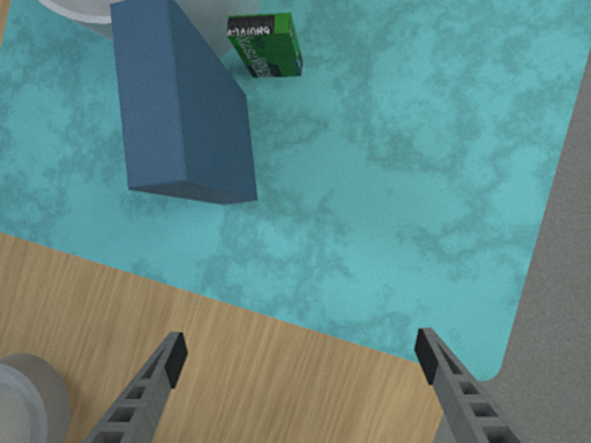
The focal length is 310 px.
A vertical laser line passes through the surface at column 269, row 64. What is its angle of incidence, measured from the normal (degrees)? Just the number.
90
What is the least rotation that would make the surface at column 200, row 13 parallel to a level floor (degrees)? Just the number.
79
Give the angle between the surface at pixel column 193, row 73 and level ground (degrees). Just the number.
90
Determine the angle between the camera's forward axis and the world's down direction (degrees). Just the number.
9
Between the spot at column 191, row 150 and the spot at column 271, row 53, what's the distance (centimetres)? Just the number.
10
